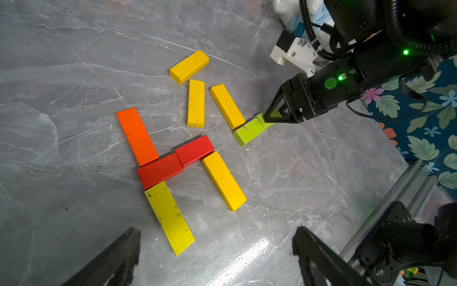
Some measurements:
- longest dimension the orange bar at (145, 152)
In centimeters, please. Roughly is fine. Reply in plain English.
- The estimated length of the orange bar at (145, 152) is 9 centimetres.
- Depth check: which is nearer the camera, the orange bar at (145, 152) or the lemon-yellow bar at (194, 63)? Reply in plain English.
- Looking at the orange bar at (145, 152) and the lemon-yellow bar at (194, 63), the camera sits closer to the orange bar.
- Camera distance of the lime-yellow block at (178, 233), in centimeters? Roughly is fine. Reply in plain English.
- The z-distance from the camera to the lime-yellow block at (178, 233) is 21 centimetres.
